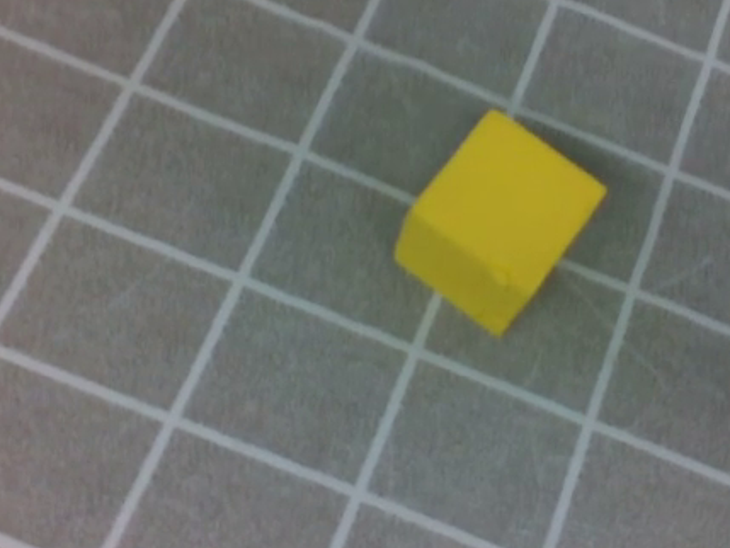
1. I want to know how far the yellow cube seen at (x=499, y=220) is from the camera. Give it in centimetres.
23.2
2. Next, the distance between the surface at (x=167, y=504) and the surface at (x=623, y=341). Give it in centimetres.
11.9
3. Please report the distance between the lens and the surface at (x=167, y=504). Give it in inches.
9.4
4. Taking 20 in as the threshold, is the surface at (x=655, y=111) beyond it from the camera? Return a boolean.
false
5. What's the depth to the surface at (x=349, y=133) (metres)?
0.273
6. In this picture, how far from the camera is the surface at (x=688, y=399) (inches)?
10.2
